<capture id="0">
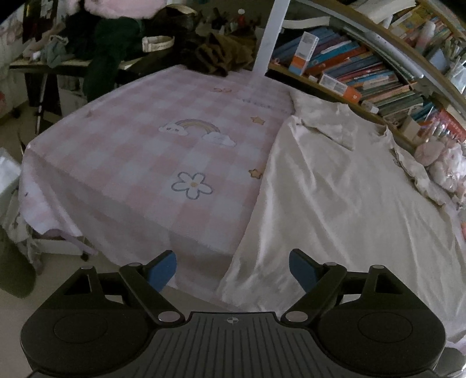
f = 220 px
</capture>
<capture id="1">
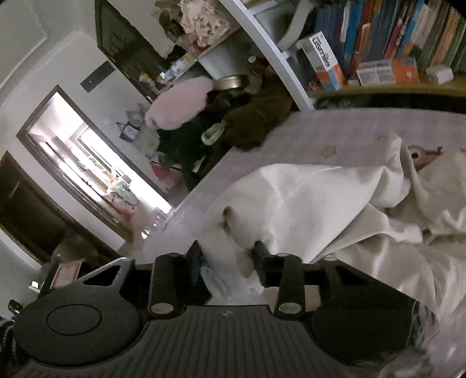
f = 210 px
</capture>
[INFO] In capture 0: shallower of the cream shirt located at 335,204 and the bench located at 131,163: the bench
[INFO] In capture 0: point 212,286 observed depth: 0.203 m
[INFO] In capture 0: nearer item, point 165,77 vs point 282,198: point 282,198
